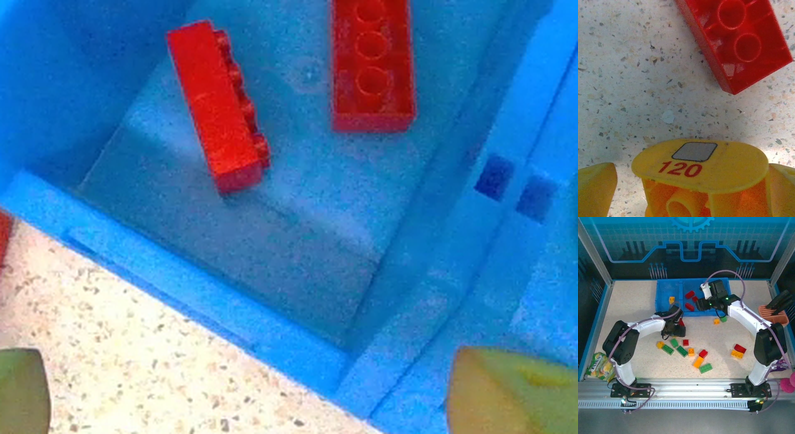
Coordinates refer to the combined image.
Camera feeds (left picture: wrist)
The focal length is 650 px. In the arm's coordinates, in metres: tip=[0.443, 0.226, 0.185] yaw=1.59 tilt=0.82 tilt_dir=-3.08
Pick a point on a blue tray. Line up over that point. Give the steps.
Blue tray: at (203, 285)
Spot straight below the gripper: (267, 385)
Gap right in the image ≈ -0.019 m
Gap up in the image ≈ 0.030 m
Image right, in the arm's axes = (cos(yaw), sin(yaw)) = (cos(1.59), sin(1.59)) = (-0.019, 1.000)
Image up, in the arm's axes = (-sin(yaw), cos(yaw)) = (-1.000, -0.019)
Move = gap right * image right + gap up * image up = -0.019 * (-0.019, 1.000) + 0.030 * (-1.000, -0.019) = (-0.030, -0.020) m
New position = tip + move = (0.443, 0.226) + (-0.030, -0.020) = (0.413, 0.206) m
Distance to move = sqrt((-0.030)^2 + (-0.020)^2) = 0.036 m
Already lined up (within 0.02 m)? 0.036 >= 0.02, so no
